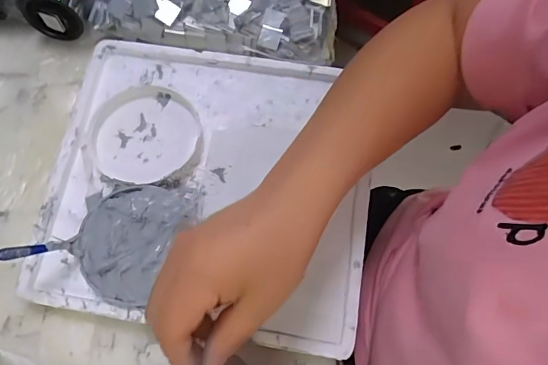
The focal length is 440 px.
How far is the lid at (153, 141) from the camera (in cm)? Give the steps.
Endpoints: (90, 136), (202, 136)
Real span: about 10.2 cm
Span in pixels = 202 - 90 = 112 px
Distance from the camera = focal length * real span / span in pixels = 440 * 10.2 / 112 = 40.1 cm
